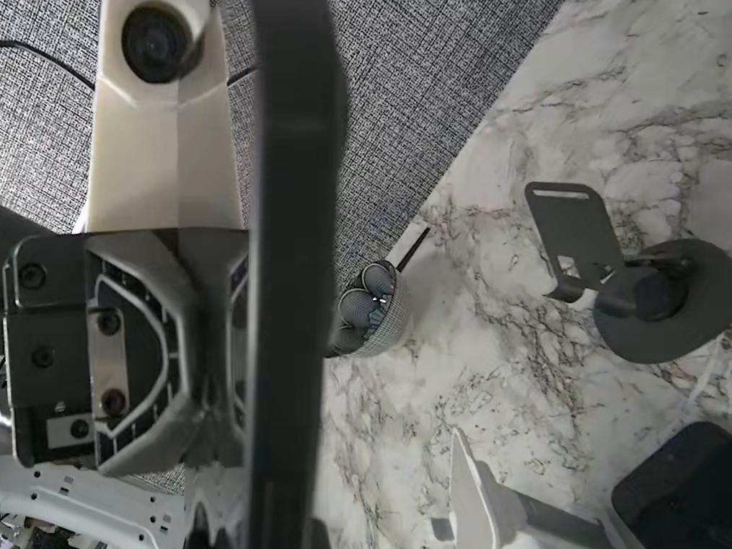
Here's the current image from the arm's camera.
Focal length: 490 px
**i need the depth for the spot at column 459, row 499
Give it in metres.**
Roughly 0.304 metres.

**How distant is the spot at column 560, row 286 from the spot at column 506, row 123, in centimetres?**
Straight line: 30.3 centimetres.

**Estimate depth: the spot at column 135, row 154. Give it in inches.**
5.6 inches from the camera.

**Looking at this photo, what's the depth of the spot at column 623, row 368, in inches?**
That's 15.5 inches.

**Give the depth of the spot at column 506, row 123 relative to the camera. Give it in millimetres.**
Around 641 millimetres.

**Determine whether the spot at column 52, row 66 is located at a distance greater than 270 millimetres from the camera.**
yes

